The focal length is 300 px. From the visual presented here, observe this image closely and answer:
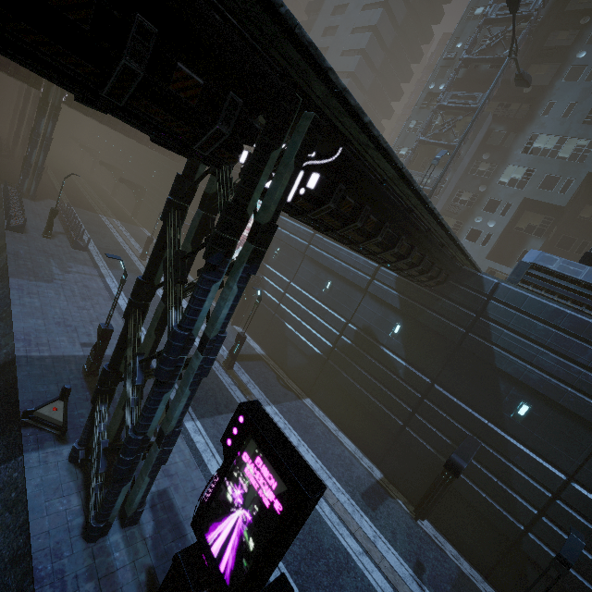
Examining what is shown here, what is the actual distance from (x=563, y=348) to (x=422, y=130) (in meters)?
25.7

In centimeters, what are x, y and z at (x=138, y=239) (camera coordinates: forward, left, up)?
(3562, 1898, 685)

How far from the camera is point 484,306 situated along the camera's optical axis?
14.9m

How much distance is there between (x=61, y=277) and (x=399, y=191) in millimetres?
21583

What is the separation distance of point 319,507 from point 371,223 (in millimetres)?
11745

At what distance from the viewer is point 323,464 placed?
49.0 feet

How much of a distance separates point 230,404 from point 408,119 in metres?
35.5

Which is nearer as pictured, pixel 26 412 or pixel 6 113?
pixel 26 412

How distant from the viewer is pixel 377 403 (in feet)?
56.2

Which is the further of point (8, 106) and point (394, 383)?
point (8, 106)

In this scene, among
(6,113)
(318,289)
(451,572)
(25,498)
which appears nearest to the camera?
(25,498)

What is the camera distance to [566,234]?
27281 mm

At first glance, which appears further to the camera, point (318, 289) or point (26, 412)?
point (318, 289)

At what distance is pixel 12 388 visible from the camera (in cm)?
1115

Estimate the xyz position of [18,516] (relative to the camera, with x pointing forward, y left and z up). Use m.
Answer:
(7.98, 7.47, -5.95)

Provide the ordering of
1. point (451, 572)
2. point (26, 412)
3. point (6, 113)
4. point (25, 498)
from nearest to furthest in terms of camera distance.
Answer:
point (25, 498), point (26, 412), point (451, 572), point (6, 113)

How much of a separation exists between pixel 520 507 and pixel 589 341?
7544mm

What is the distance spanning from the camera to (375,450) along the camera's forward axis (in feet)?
55.9

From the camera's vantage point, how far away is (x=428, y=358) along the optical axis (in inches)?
627

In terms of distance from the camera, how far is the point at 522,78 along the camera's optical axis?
20141 mm

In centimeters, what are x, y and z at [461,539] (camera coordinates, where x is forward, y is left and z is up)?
(1390, -775, -1144)

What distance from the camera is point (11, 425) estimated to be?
1006 cm

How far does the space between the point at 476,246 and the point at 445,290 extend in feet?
51.5
